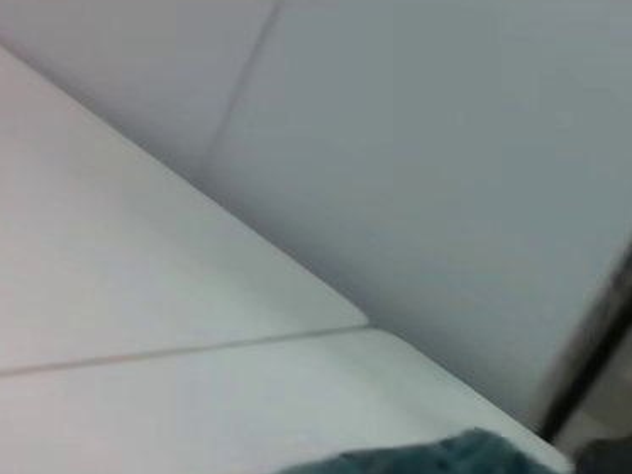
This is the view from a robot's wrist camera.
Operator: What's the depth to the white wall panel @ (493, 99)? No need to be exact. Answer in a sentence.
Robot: From the viewpoint of this photo, the white wall panel @ (493, 99) is 84 centimetres away.
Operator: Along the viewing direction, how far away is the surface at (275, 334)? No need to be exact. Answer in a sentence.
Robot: The camera sees the surface at (275, 334) at a depth of 73 centimetres.
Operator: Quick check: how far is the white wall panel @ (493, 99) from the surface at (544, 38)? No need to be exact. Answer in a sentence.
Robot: A string stretched from the white wall panel @ (493, 99) to the surface at (544, 38) would measure 6 centimetres.
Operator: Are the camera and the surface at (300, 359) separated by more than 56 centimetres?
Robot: yes
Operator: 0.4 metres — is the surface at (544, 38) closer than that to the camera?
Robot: no
